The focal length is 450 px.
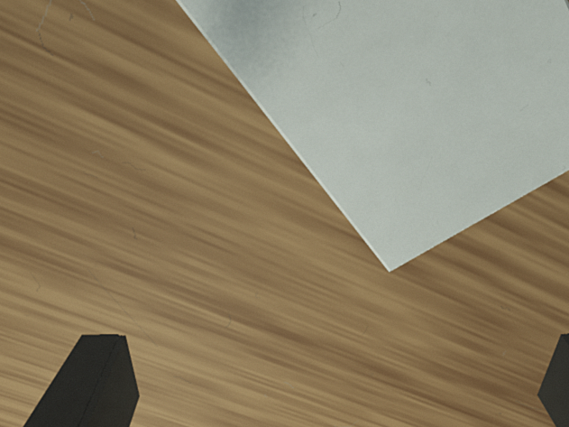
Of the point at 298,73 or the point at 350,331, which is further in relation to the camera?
the point at 350,331

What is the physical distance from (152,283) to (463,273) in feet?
0.371

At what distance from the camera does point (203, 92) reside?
5.23 inches

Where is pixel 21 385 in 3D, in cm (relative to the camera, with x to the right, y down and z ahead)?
(-11.2, 7.3, 19.1)

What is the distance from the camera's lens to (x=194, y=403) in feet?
0.641

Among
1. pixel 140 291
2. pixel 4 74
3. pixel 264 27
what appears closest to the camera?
pixel 264 27

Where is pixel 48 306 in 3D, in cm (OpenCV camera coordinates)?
(-9.0, 3.5, 17.1)

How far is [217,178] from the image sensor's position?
0.146 meters

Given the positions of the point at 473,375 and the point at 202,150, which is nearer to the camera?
the point at 202,150

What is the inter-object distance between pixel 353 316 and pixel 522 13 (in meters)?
0.116

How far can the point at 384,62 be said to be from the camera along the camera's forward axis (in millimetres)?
92

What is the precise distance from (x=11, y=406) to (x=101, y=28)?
0.170 metres

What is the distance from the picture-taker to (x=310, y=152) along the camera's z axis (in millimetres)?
101

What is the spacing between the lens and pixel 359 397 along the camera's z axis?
0.193 m

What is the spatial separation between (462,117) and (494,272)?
8.5 cm

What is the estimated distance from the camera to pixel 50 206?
151 millimetres

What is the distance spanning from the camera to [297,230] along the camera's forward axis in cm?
15.4
